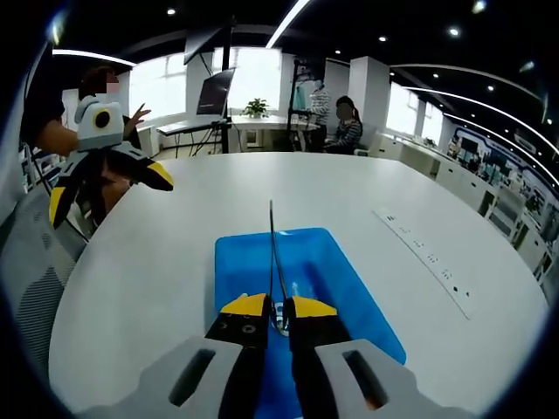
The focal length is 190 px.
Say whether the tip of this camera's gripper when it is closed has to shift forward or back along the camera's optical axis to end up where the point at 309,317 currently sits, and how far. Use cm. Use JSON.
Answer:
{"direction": "back", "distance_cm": 4.6}

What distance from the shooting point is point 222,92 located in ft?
2.08

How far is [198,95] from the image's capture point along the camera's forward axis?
3.25 m

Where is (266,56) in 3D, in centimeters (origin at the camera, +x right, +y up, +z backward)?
(-30.2, 354.0, -303.5)

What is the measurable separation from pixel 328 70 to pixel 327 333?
493.3cm

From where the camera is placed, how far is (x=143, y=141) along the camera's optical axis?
2.90m

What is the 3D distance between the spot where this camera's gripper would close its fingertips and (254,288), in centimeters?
7.1

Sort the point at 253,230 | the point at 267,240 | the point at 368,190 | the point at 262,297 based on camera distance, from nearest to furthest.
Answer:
the point at 262,297 → the point at 267,240 → the point at 253,230 → the point at 368,190

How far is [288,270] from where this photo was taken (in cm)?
21.1

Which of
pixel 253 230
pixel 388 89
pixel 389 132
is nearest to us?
pixel 253 230

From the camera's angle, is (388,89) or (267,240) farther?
(388,89)

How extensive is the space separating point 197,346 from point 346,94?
5.04 metres

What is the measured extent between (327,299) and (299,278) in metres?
0.04

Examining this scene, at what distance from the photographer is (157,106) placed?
305.0 cm

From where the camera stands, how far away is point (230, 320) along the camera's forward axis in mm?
73

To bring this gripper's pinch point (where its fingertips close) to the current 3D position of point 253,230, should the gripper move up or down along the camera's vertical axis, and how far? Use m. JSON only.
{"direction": "up", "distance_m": 0.035}

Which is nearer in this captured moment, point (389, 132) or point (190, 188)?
point (190, 188)

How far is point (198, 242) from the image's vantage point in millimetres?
242

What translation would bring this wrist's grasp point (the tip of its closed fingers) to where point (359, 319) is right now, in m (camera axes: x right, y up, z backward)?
(0.065, -0.031, -0.005)

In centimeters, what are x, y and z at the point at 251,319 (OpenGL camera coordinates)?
(-1.4, -5.0, -7.6)

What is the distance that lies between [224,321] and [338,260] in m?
0.13

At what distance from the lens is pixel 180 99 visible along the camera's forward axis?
3.16 meters

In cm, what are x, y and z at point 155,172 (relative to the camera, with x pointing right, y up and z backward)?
(-14.9, 4.9, -18.2)

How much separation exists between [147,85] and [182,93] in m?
1.05

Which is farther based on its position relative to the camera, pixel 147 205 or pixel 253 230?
pixel 147 205

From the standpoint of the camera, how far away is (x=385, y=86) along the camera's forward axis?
9.591 feet

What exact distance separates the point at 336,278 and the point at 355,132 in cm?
206.6
